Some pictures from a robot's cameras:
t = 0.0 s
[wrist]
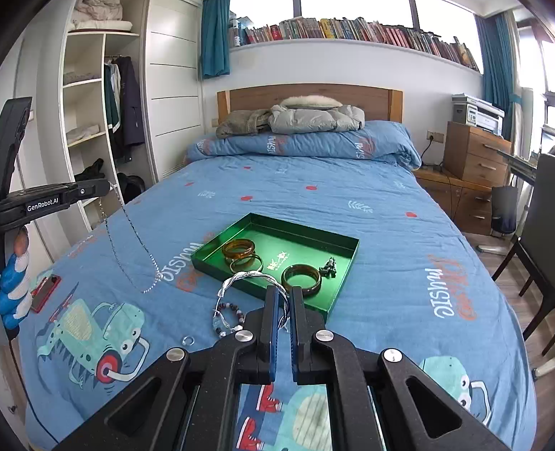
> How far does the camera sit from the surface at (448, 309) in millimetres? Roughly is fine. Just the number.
301
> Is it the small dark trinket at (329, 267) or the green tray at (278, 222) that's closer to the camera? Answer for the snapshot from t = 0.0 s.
small dark trinket
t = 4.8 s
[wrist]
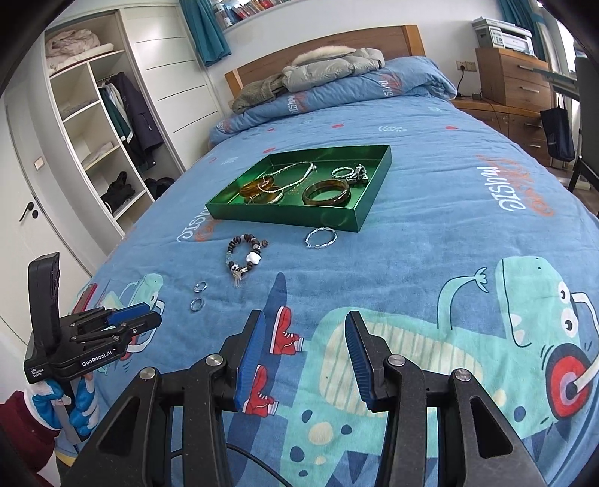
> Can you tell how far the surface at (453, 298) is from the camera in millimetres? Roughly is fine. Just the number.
173
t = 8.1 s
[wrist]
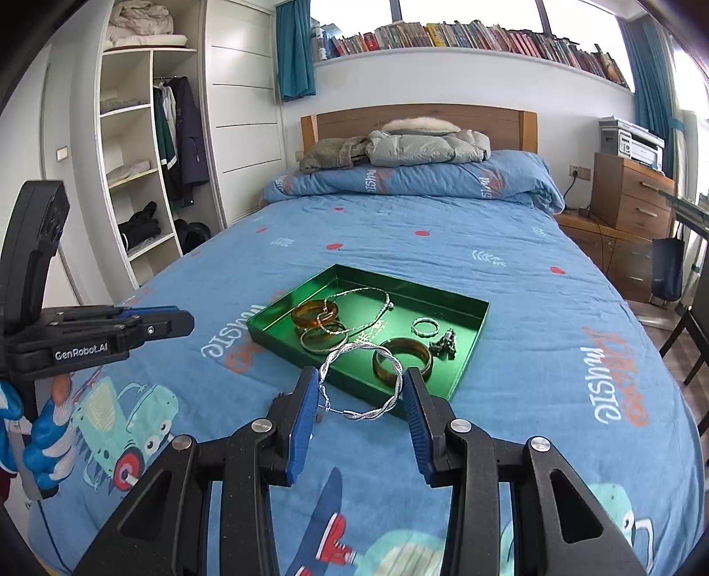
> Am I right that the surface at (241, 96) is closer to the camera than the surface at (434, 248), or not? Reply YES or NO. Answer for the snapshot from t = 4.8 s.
NO
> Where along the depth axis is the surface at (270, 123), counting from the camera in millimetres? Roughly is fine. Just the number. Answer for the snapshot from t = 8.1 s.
1622
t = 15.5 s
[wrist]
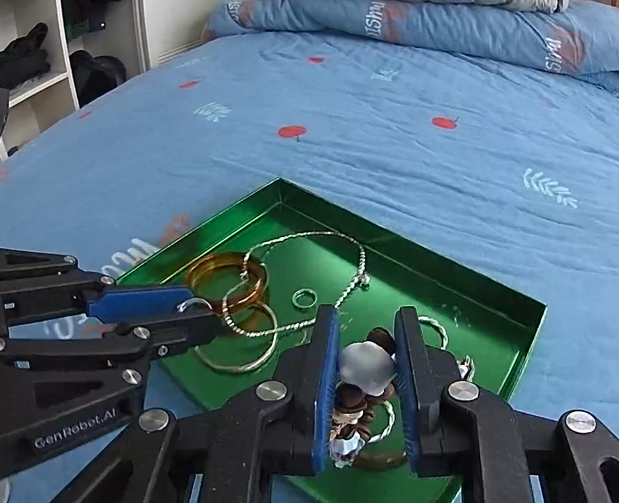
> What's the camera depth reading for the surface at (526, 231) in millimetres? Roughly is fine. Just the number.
389
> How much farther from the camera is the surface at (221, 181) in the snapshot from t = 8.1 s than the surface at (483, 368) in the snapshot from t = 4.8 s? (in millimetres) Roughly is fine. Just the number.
1236
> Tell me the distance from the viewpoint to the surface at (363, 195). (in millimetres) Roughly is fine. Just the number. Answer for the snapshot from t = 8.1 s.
1283
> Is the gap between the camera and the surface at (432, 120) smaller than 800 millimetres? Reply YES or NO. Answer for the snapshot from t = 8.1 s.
NO
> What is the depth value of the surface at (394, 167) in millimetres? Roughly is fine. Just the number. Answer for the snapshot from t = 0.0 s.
1173
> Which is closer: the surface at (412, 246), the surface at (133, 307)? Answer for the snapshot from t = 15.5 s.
surface at (133, 307)
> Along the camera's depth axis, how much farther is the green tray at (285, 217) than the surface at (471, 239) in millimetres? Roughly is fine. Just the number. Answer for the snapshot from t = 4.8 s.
117
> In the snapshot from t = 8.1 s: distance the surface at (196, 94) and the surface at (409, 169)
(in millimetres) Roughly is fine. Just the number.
1325
